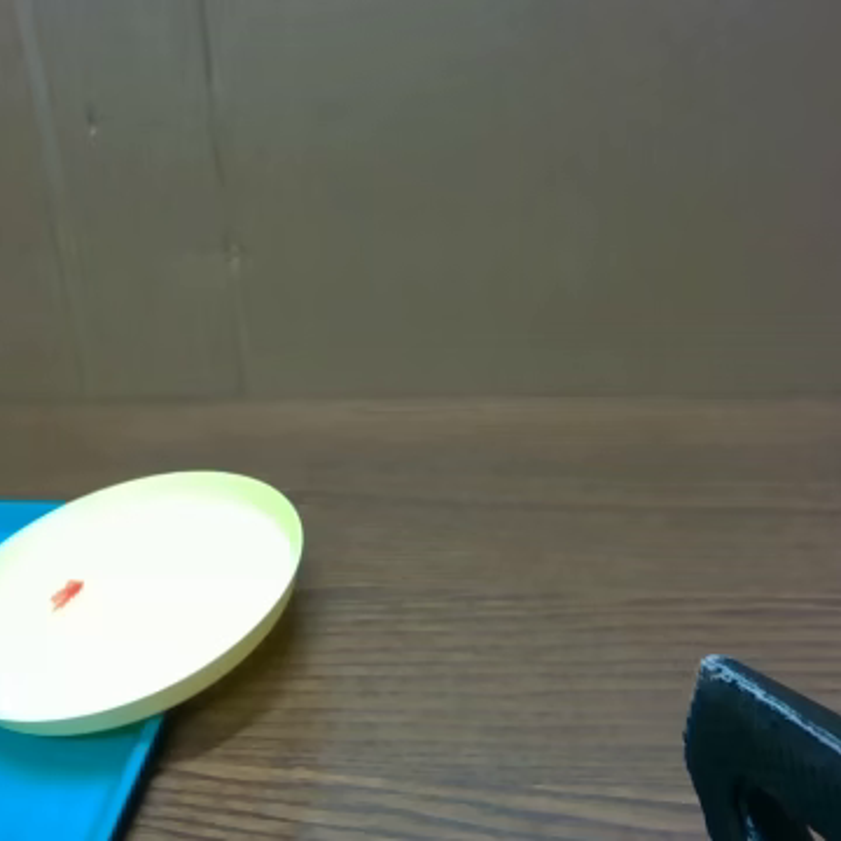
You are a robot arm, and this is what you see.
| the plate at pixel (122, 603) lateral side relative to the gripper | left |
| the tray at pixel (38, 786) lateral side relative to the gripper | left |
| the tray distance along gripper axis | 14.1cm |
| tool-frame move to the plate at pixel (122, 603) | left 10.4cm, down 18.0cm and forward 24.5cm |
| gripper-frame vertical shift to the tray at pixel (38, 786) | down 18.9cm |
